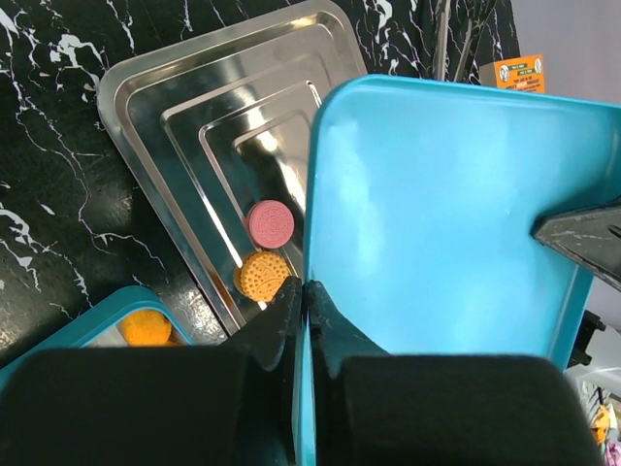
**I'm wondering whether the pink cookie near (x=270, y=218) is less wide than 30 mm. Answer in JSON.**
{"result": false}

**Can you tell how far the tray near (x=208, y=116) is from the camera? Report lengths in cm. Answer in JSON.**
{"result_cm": 32.4}

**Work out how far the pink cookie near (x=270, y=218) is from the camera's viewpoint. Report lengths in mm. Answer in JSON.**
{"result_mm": 358}

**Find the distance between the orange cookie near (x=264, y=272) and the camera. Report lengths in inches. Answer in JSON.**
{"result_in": 14.0}

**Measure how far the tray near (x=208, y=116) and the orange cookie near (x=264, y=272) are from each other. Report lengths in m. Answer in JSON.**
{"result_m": 0.147}

